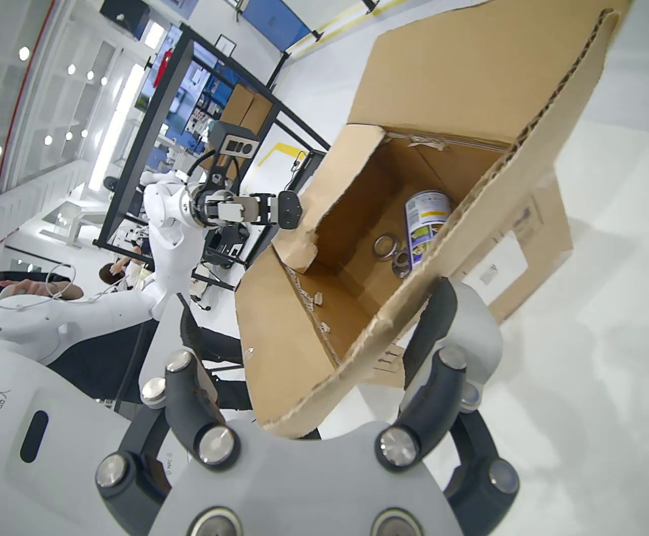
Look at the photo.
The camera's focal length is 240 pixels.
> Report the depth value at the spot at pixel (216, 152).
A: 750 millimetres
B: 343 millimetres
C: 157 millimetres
B
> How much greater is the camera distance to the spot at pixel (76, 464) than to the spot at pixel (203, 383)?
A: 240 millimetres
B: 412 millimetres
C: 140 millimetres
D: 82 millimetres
A
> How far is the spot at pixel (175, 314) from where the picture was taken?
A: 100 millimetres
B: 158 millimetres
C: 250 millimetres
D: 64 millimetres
A
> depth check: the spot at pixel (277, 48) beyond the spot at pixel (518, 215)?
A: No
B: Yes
B
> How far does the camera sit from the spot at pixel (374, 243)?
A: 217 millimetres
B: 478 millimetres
B
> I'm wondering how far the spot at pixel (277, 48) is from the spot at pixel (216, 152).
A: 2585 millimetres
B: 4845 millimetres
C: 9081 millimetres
B
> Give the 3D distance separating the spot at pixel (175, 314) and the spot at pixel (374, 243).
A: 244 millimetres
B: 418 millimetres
B
